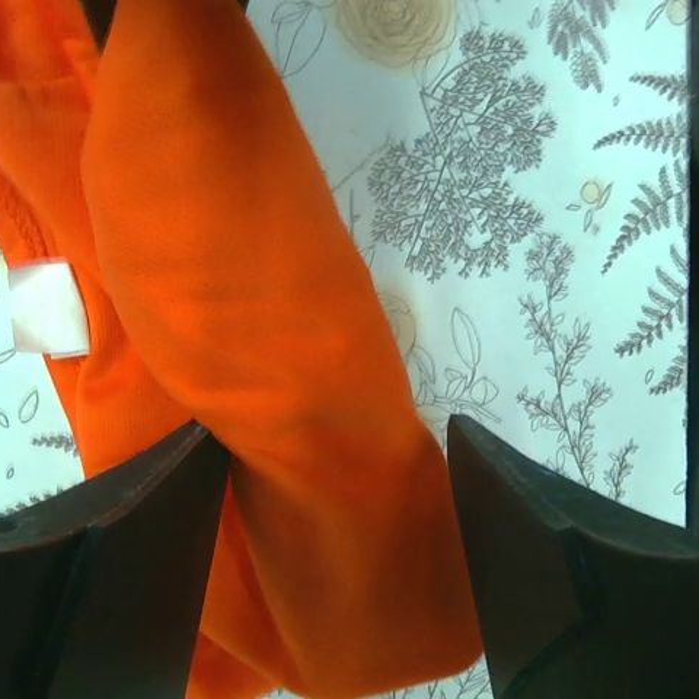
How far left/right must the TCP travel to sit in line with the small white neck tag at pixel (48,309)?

Left by 8.0 cm.

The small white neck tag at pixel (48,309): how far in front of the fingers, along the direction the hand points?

2.7 cm.

